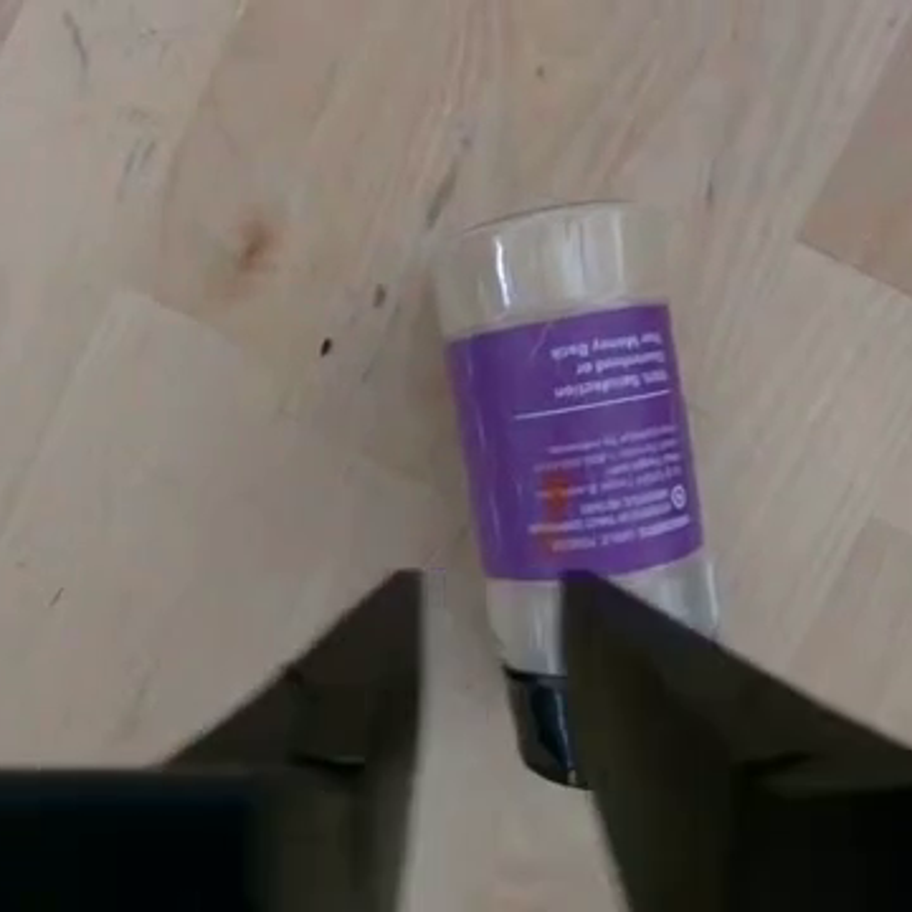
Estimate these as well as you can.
Up or down in my own frame, to aim at the cap seen at (538, 692)? down
Hey, is the bottle seen at (548, 277) within 0.048m of your fingertips right now? (Y/N) N
Find the depth of the cap seen at (538, 692). (Unit: m) 0.161m
How far should you strafe to line up with the cap seen at (538, 692) (m)? right 0.015m
